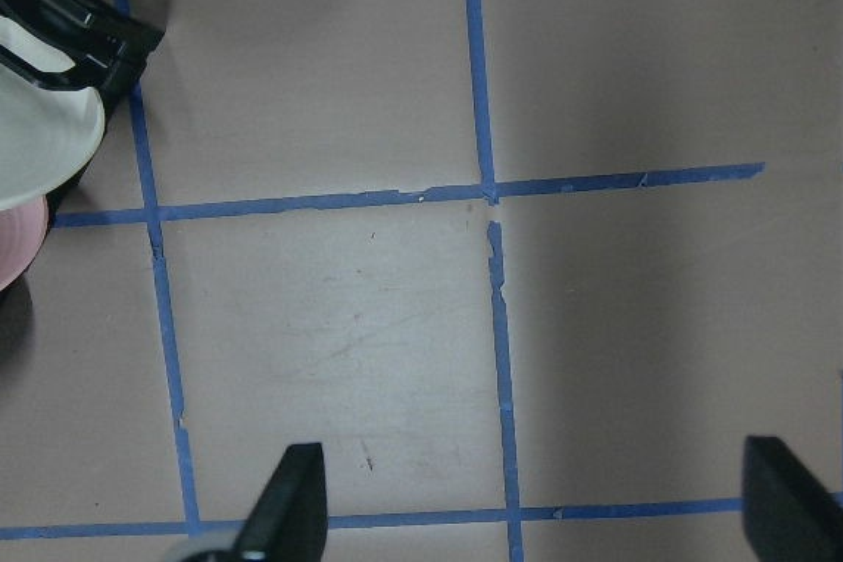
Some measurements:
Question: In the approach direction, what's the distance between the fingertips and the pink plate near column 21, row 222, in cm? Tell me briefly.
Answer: About 28.1 centimeters.

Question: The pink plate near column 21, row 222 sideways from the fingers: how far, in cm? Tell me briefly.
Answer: Looks like 30.7 centimeters left.

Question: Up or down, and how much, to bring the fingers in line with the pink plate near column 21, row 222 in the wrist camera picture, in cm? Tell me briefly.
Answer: Looks like 1.8 centimeters up.

